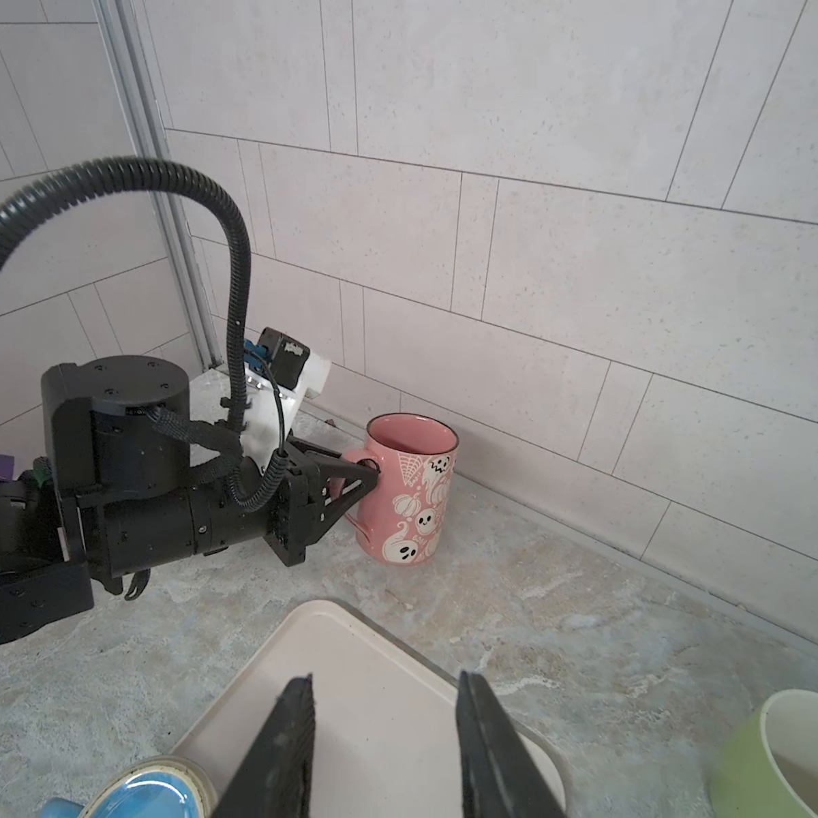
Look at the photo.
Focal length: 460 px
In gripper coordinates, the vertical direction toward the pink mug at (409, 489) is down.
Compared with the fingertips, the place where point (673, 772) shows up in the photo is lower.
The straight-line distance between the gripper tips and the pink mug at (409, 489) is 285 mm.
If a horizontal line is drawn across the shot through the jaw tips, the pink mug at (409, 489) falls above it.
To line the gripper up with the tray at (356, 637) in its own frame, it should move 34 mm to the left and 282 mm down.
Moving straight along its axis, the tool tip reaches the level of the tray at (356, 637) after 258 mm.
